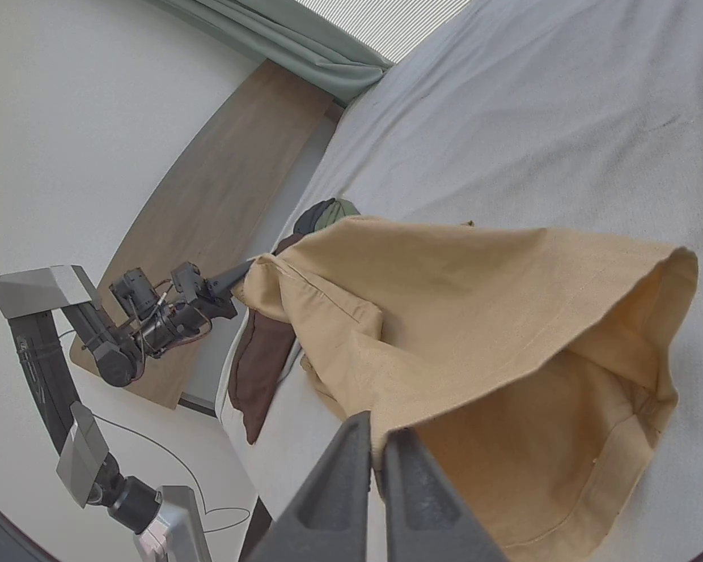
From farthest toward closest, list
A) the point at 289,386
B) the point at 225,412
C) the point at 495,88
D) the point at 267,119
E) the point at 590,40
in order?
the point at 267,119 > the point at 225,412 > the point at 289,386 > the point at 495,88 > the point at 590,40

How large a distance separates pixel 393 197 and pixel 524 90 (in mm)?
253

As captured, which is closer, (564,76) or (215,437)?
(564,76)

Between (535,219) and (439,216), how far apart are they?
0.133 m

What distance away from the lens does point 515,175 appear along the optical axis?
10.14 inches

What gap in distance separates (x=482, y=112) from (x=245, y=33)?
124.8 cm

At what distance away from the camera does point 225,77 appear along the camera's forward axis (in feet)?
3.670

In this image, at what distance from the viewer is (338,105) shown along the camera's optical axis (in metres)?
1.332

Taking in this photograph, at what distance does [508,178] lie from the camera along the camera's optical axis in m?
0.267

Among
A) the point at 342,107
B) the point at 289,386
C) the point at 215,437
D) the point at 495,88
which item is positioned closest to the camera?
the point at 495,88

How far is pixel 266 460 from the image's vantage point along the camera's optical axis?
1.426ft

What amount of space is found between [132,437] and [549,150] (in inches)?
50.67

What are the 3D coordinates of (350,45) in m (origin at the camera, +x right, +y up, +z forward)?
(-0.023, 0.997, 1.028)

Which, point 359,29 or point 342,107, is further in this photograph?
point 342,107

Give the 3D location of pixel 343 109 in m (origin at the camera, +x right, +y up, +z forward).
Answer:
(-0.052, 0.864, 1.346)

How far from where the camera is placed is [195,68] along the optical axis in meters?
1.048

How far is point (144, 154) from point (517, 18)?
123.5 centimetres

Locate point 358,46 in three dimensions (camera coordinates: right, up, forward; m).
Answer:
(0.014, 0.991, 1.027)

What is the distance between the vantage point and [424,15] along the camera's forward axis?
869 millimetres

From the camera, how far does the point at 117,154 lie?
2.861 feet

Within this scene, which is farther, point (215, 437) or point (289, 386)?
point (215, 437)

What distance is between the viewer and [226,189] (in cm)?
103.2

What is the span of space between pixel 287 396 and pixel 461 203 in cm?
39.5
